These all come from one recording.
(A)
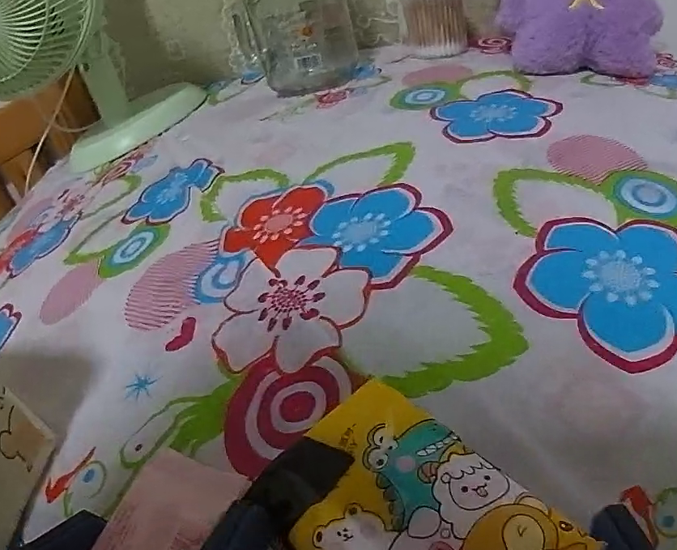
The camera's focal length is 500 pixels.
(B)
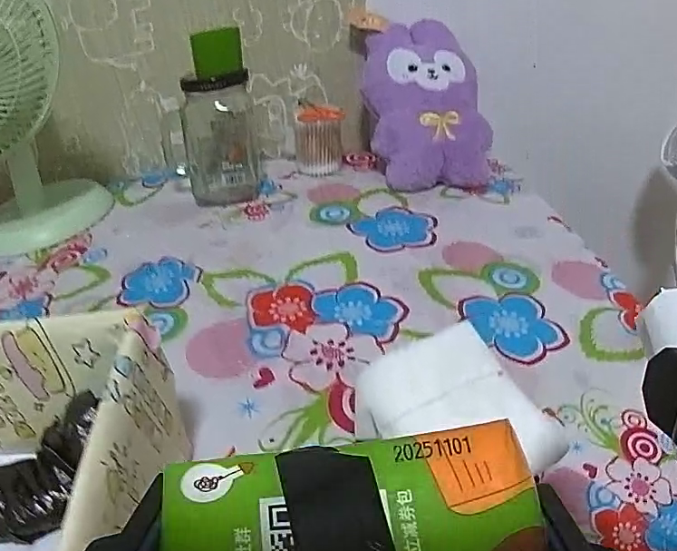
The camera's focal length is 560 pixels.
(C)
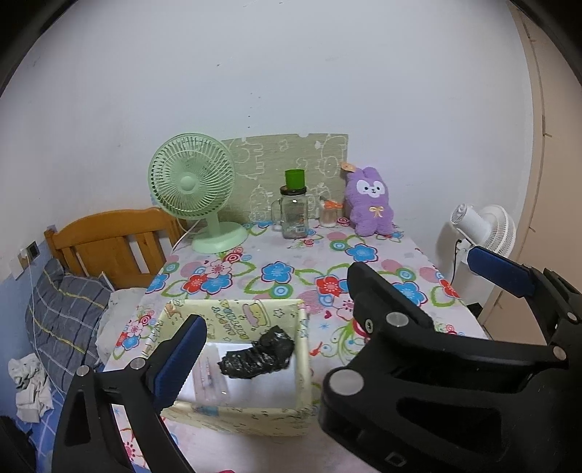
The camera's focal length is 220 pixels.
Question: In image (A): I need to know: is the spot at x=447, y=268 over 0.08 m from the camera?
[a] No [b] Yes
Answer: b

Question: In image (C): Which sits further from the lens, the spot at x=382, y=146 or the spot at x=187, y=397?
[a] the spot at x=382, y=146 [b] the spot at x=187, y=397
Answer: a

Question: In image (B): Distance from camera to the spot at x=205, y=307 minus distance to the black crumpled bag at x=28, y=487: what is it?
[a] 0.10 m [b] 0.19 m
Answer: b

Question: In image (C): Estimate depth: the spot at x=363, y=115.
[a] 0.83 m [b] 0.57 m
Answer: b

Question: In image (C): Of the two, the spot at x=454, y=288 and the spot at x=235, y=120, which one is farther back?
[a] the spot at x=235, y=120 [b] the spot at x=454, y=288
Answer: b

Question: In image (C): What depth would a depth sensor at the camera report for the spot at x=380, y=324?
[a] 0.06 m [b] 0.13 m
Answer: a

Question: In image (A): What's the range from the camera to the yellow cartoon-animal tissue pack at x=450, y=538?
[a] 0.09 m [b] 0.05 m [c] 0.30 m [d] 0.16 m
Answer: a

